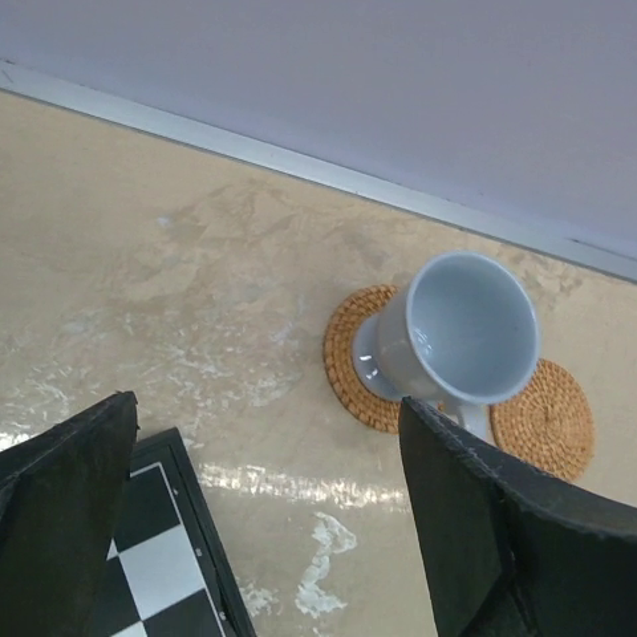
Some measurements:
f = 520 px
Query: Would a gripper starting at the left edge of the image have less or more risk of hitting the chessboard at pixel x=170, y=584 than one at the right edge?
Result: More.
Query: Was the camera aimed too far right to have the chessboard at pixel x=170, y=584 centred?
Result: Yes.
